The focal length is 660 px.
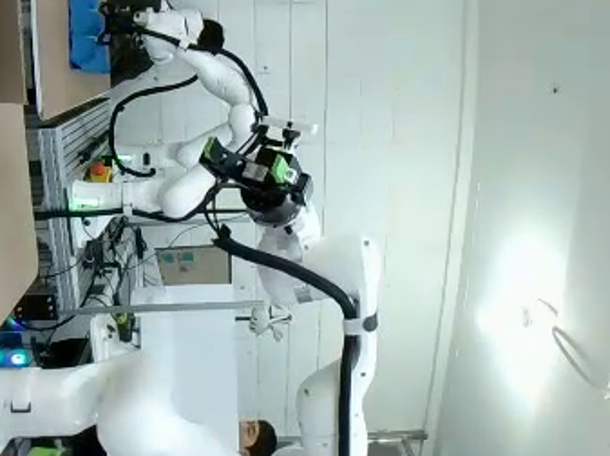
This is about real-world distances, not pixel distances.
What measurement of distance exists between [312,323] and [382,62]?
145.7 centimetres

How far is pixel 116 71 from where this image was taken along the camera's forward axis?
2782mm

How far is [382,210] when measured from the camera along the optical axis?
3718mm

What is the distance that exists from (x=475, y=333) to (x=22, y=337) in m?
2.40

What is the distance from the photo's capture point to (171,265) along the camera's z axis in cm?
288.3

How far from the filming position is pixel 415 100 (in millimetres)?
3571

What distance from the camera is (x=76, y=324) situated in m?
2.49

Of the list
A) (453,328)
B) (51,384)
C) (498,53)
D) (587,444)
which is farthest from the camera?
(453,328)

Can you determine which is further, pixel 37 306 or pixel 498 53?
pixel 498 53

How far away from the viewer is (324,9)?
3393 mm

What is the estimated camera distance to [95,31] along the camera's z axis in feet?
7.69

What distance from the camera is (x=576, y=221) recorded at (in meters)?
2.66

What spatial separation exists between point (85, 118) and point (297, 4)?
61.95 inches

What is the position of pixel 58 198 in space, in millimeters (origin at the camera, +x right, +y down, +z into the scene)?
(-739, -101, 1895)

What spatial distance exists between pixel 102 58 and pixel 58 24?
0.64 metres

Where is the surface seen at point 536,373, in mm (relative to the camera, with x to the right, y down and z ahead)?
(1105, 654, 2924)

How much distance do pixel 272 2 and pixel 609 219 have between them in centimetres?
199.4

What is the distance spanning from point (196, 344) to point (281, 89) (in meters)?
1.81

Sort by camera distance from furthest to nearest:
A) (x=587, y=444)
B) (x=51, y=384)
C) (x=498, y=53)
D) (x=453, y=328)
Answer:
(x=453, y=328)
(x=498, y=53)
(x=587, y=444)
(x=51, y=384)

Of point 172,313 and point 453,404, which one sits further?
point 453,404

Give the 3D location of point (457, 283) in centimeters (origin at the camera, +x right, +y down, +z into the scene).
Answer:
(91.4, 31.4, 386.4)

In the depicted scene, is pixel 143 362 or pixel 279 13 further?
pixel 279 13

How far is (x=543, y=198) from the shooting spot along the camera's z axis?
2922mm
